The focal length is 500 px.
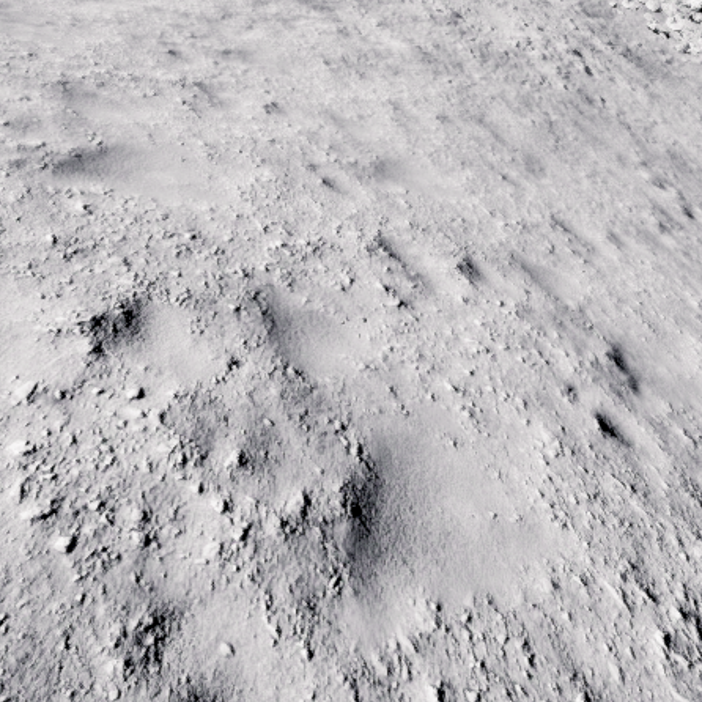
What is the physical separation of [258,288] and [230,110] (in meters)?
4.26

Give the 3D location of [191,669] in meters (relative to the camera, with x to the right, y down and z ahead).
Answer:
(-0.64, 1.27, 1.89)

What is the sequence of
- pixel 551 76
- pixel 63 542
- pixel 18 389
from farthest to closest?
pixel 551 76 > pixel 18 389 > pixel 63 542

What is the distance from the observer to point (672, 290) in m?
7.98

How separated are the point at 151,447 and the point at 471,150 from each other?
28.9 ft

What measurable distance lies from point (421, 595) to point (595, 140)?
44.9 ft

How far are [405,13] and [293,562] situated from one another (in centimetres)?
1806

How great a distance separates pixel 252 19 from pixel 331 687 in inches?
509

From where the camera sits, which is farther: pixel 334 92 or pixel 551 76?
pixel 551 76

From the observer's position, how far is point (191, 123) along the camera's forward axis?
21.0ft

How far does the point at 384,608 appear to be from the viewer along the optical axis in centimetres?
245

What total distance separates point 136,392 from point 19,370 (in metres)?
0.60

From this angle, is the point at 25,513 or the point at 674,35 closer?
the point at 25,513

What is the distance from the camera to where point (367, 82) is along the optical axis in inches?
423

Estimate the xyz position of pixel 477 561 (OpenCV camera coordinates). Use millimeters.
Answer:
(735, 1238, 2930)

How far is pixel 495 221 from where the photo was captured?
7646mm

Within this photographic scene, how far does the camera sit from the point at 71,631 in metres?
1.82

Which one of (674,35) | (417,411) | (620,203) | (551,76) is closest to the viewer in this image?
(417,411)

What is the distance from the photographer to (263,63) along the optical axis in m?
9.56

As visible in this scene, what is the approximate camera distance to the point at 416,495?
3.13 m

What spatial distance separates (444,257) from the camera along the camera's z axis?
6.06m

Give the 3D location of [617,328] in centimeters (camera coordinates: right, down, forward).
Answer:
(328, -26, 646)

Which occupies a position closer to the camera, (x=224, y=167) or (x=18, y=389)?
(x=18, y=389)
